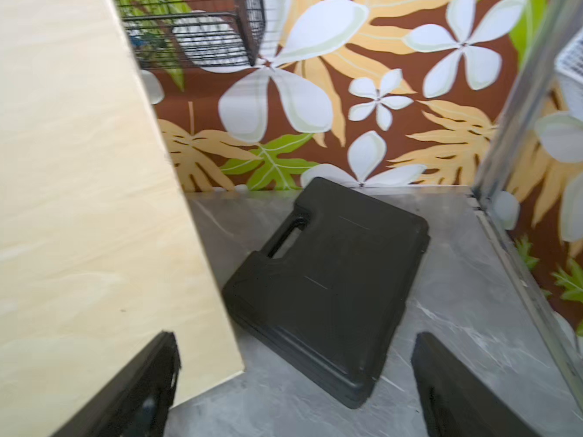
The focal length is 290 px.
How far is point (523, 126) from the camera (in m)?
0.449
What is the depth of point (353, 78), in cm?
44.0
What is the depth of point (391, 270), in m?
0.352
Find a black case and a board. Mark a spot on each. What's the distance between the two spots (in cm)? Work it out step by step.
Black case: pixel (320, 300), depth ≈ 33.0 cm
Board: pixel (42, 259), depth ≈ 18.4 cm
Offset across the image ≈ 20.5 cm
Depth offset = 33.0 − 18.4 = 14.6 cm
Distance = √(offset across the image² + depth offset²) = √(20.5² + 14.6²) = 25.2 cm
